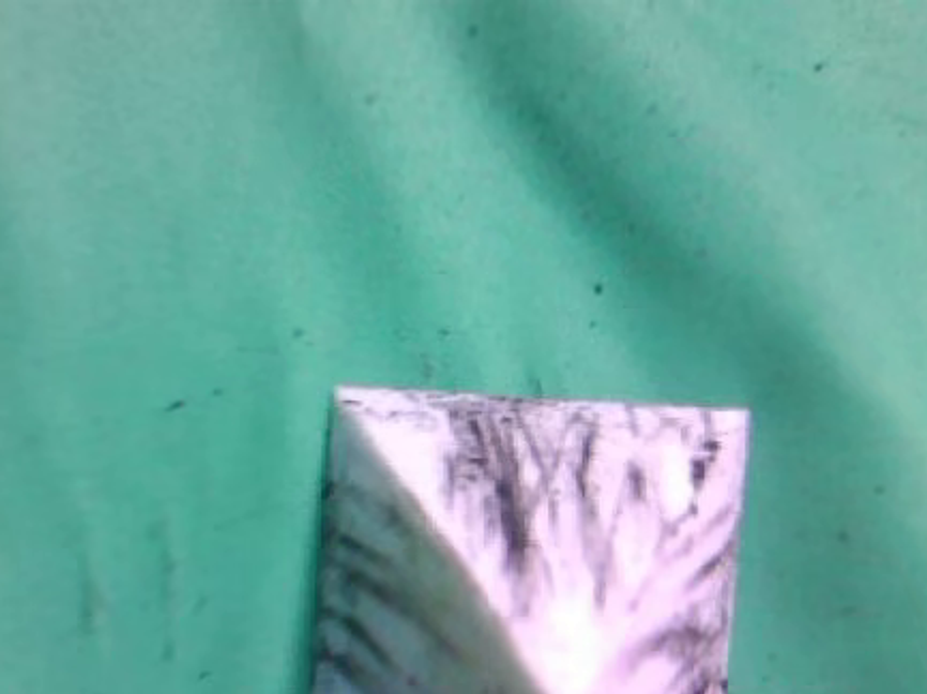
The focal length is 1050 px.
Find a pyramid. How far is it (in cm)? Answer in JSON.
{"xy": [529, 557], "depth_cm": 15.1}
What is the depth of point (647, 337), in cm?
16.2
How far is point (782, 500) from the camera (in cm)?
16.1
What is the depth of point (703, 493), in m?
0.150
